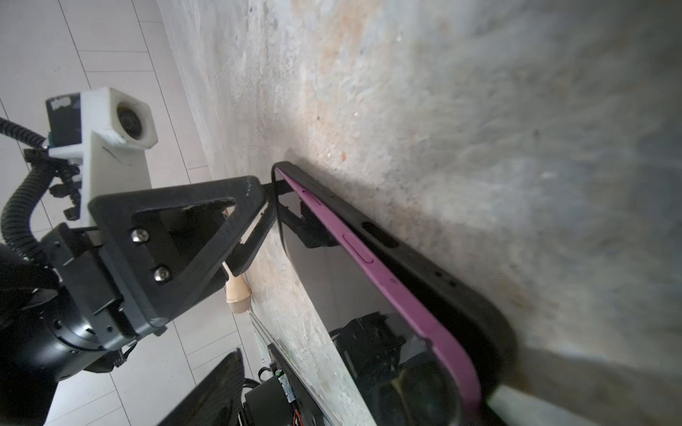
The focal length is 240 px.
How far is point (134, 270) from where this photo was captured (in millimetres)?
116

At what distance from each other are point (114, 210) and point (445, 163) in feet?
0.478

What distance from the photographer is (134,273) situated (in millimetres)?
115

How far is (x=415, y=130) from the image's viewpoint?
7.5 cm

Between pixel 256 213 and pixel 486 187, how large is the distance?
4.17 inches

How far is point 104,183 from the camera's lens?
0.487ft

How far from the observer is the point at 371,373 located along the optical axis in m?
0.106

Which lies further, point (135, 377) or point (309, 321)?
point (135, 377)

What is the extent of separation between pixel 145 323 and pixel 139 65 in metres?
0.647

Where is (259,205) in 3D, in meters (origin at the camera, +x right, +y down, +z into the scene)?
(-0.038, -0.013, 0.130)

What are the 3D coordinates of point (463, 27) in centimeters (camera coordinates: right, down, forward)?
(3.2, -4.5, 5.7)

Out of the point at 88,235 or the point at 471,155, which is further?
the point at 88,235

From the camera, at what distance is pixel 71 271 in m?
0.115

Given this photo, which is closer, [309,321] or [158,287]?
[158,287]

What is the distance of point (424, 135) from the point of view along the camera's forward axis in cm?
7.3

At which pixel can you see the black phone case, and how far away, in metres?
[464, 298], 0.072 metres

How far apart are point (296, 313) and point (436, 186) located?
0.214 m

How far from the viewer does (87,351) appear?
0.158 metres
